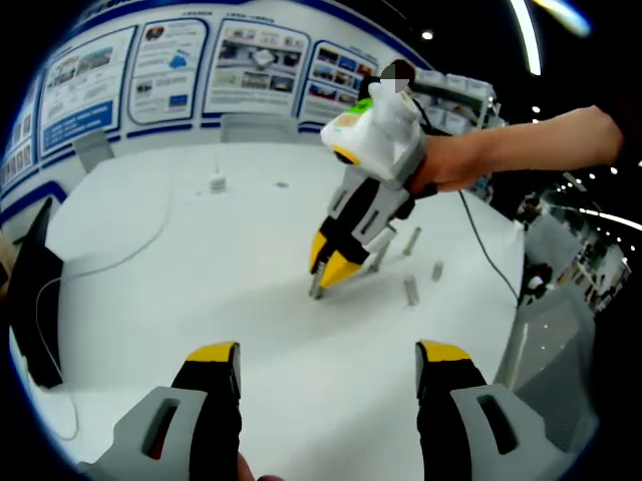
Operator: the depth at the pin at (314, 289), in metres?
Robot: 0.247
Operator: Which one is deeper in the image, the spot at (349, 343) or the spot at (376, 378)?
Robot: spot at (349, 343)
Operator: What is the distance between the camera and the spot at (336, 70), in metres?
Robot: 1.827
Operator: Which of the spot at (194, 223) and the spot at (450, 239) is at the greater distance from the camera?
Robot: spot at (450, 239)
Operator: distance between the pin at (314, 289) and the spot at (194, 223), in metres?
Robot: 0.240
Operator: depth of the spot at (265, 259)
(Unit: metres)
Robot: 0.294
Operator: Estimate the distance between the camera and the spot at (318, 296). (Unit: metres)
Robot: 0.256
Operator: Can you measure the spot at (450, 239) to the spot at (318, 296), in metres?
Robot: 0.435
